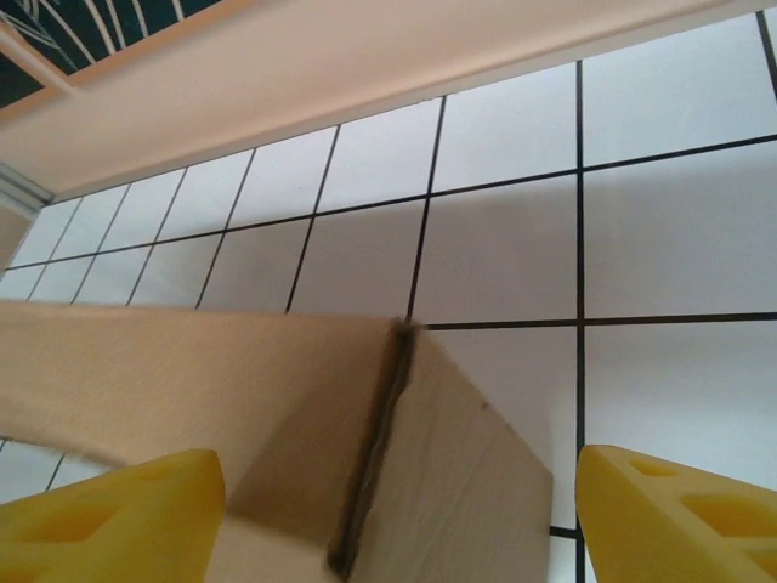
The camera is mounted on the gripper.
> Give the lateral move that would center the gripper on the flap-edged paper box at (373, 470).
I need to move sideways to line up with the flap-edged paper box, and the move is 0.5 cm to the left.
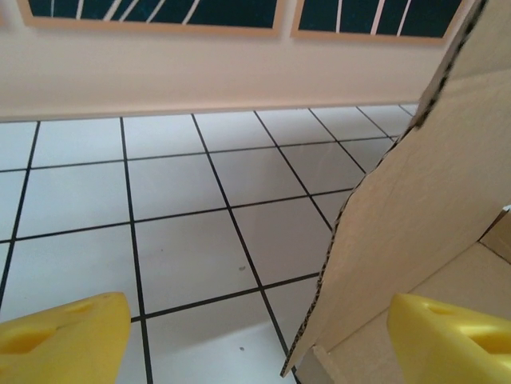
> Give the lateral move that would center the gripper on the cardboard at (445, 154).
I need to move sideways to line up with the cardboard at (445, 154), and the move is 7.6 cm to the right.
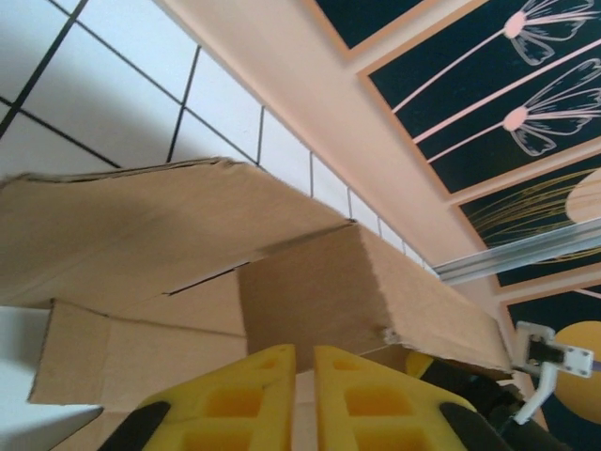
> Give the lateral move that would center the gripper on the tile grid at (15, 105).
I need to move sideways to line up with the tile grid at (15, 105), and the move is 16.9 cm to the left.
